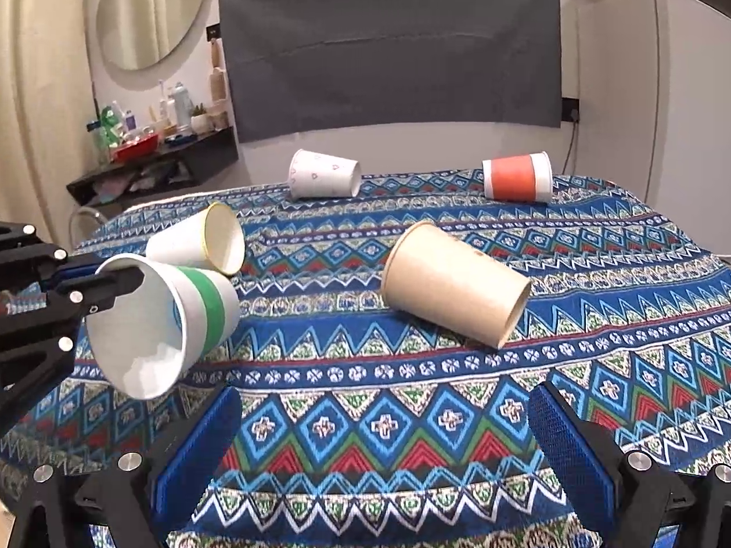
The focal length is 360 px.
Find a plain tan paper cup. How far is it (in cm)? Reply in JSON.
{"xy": [437, 278], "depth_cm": 22.1}
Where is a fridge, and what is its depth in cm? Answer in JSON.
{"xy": [647, 68], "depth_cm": 56.2}
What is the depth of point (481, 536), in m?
0.124
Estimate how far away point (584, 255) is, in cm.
32.4
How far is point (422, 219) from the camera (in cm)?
41.8
